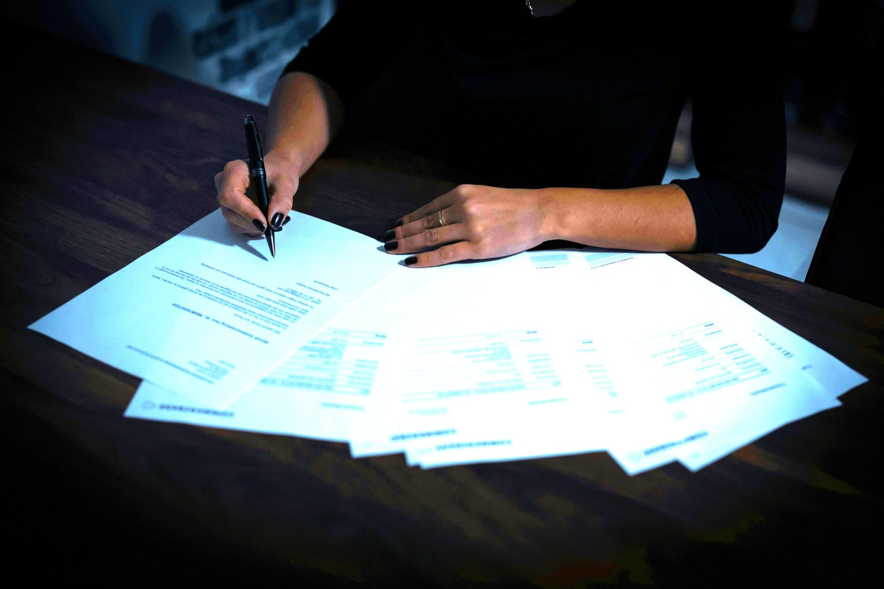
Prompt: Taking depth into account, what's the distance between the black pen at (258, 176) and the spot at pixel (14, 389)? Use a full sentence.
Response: The vector from the black pen at (258, 176) to the spot at pixel (14, 389) has a length of 277 mm.

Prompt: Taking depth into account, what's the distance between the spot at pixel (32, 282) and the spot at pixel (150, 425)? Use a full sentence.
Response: The vector from the spot at pixel (32, 282) to the spot at pixel (150, 425) has a length of 200 mm.

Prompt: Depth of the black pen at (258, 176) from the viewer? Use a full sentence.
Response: Relative to the camera, the black pen at (258, 176) sits at a depth of 729 mm.

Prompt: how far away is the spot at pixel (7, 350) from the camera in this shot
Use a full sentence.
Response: The spot at pixel (7, 350) appears at a camera distance of 591 mm.

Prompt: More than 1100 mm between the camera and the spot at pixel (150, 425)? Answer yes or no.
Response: No

